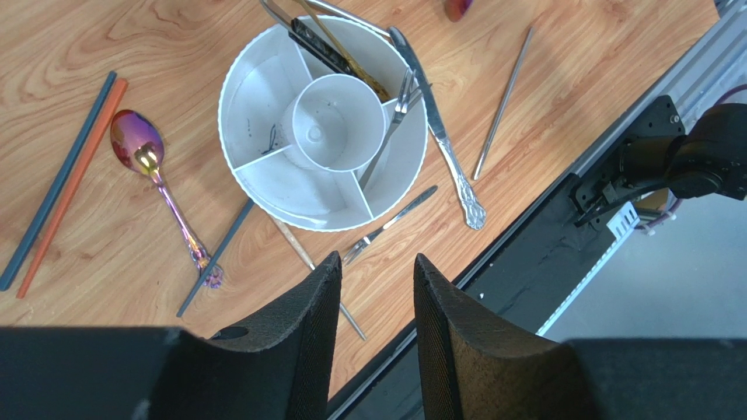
Question: On which side, left or right, of the fingers is the dark chopstick at (45, 209)?
Answer: Left.

Question: What's the remaining forward stroke to the iridescent spoon? Roughly is fine.
Answer: 158 mm.

Question: Is the iridescent spoon to the gripper's left or to its right?
Answer: Left.

Question: Is the dark chopstick at (45, 209) beyond where the jaws end up after a 60 mm advance along their pointing direction?
Answer: Yes.

